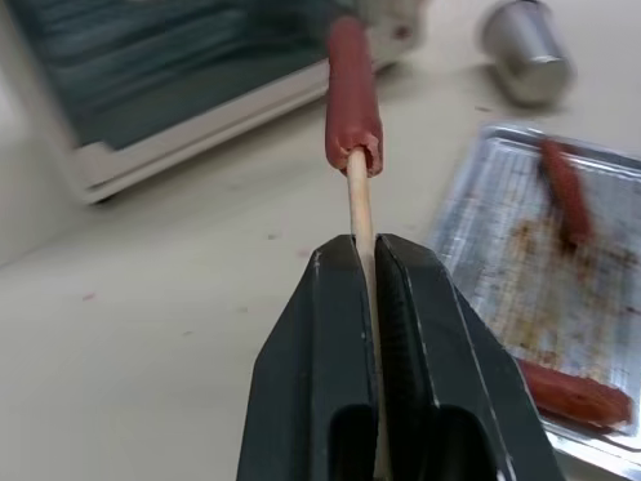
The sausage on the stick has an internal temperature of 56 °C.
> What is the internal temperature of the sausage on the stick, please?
Its internal temperature is 56 °C.
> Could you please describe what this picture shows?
A black gripper holds a wooden stick with a sausage on its end above a pale surface, with a metal tray holding more sausages, a metallic cylindrical object and a glass-fronted appliance nearby.
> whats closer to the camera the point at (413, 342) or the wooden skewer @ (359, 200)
The point at (413, 342), by the look of it.
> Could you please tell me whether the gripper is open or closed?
The gripper is closed around a thin wooden stick.
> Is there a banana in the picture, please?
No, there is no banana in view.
